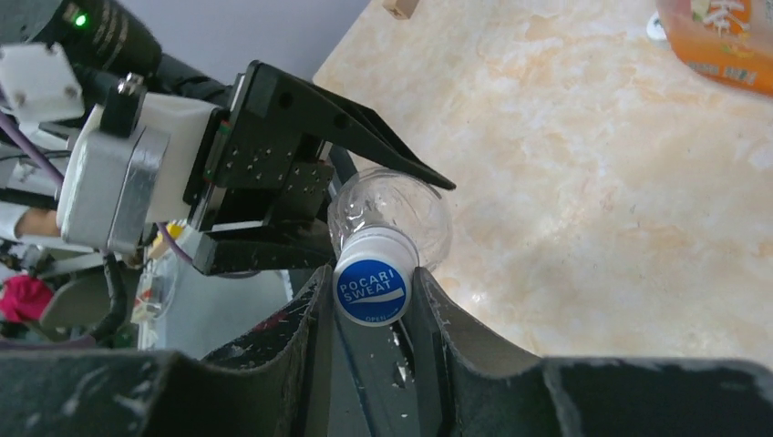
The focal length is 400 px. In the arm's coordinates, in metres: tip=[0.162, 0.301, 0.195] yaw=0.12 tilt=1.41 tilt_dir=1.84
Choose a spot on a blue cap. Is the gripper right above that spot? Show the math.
Blue cap: pixel (371, 289)
Spot straight below the gripper: (376, 275)
Error right in the picture ~ 0.004 m
Error up in the picture ~ -0.009 m
Picture right, in the arm's axes = (cos(yaw), sin(yaw)) = (cos(0.12), sin(0.12)) = (0.993, 0.120)
Picture up, in the arm's axes = (-sin(yaw), cos(yaw)) = (-0.120, 0.993)
Move = error right * picture right + error up * picture up = 0.004 * (0.993, 0.120) + (-0.009) * (-0.120, 0.993) = (0.005, -0.008) m
Target = tip + move = (0.162, 0.301) + (0.005, -0.008) = (0.167, 0.293) m
Length of the move = sqrt(0.005**2 + (-0.008)**2) = 0.009 m
Lined up (within 0.02 m)? 0.009 < 0.02, so yes
